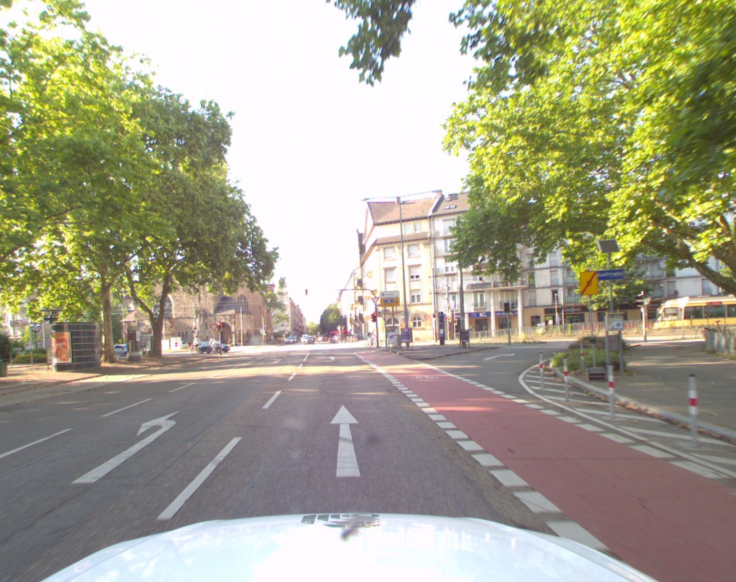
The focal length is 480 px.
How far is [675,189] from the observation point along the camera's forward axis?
7935mm

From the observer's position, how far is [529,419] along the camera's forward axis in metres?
7.94

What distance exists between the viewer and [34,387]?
18.5m

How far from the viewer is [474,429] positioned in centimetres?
737

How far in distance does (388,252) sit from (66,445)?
70499mm

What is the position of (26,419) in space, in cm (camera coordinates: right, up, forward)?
(-713, -263, 923)

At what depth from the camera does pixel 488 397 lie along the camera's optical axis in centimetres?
1056

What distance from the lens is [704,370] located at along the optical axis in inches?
538

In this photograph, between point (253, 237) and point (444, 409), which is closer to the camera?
point (444, 409)

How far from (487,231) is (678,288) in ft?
172

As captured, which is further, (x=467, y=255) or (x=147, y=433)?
(x=467, y=255)

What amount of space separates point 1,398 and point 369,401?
44.6 feet

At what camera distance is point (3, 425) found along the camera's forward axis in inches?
336

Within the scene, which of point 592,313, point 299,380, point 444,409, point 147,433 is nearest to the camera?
point 147,433

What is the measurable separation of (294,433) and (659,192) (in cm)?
662

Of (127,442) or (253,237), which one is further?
(253,237)

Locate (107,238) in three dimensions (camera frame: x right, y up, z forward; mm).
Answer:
(-14379, 2795, 25533)

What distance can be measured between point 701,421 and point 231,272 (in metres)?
38.2

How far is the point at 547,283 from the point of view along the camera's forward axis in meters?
72.3

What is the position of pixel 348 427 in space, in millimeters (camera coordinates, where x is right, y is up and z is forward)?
(-325, -2153, 7452)

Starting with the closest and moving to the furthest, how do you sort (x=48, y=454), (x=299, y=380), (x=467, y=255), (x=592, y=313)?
1. (x=48, y=454)
2. (x=299, y=380)
3. (x=467, y=255)
4. (x=592, y=313)

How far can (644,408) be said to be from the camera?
880cm

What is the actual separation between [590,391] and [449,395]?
3.28 m
